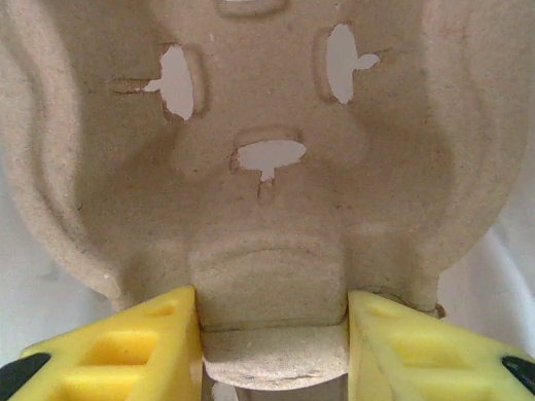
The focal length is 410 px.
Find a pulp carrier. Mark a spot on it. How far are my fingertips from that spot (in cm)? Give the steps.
Where the fingertips would meet: pixel (275, 312), depth ≈ 9.4 cm
Pulp carrier: pixel (261, 115), depth ≈ 11.6 cm
Ahead = object depth − fingertip depth = 11.6 − 9.4 = 2.2 cm
Right of the fingertips ≈ -0.4 cm
Down from the fingertips ≈ -4.9 cm
Total distance = √(ahead² + right² + down²) = √(2.2² + (-0.4)² + (-4.9)²) = 5.4 cm
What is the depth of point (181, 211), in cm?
10.4
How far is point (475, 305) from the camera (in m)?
0.26
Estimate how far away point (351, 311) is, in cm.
8.4
